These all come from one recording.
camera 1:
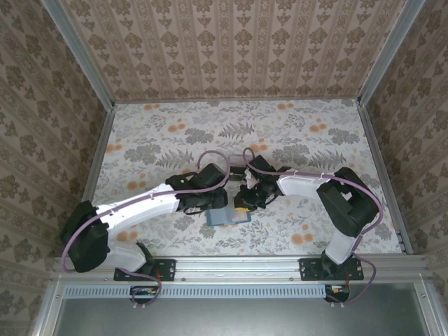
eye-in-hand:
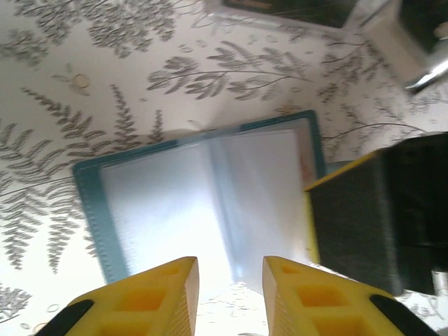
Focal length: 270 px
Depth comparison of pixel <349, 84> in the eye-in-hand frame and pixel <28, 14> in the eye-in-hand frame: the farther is pixel <349, 84> in the eye-in-hand frame.
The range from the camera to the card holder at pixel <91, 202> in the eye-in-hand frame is 16 centimetres.
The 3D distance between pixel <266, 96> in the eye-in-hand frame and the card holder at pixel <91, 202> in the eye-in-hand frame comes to 13 centimetres.
